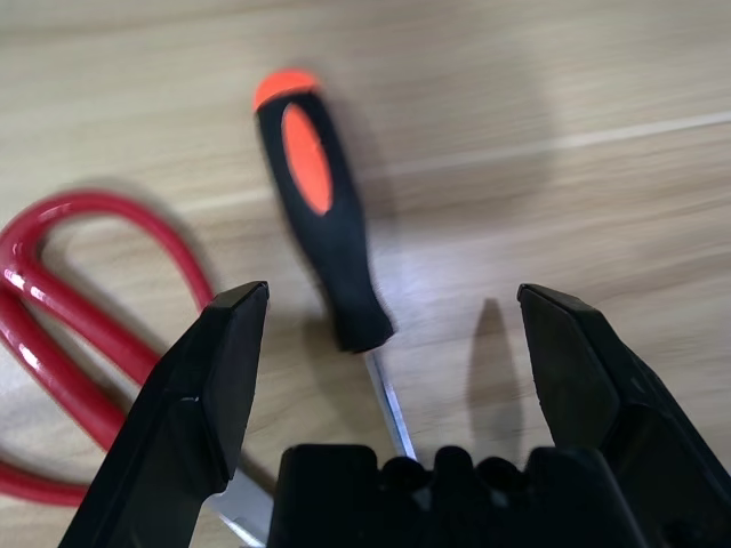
Viewing this image upside down (turned, not mirrored), which side of the red-handled scissors at [26, 280] is the black-and-orange handle at [308, 164] on, right or left?
left
As the camera sees it, on which side, left or right, is the red-handled scissors at [26, 280] free to be touched without a sideways swipe also catching the black-and-orange handle at [308, 164]?
left
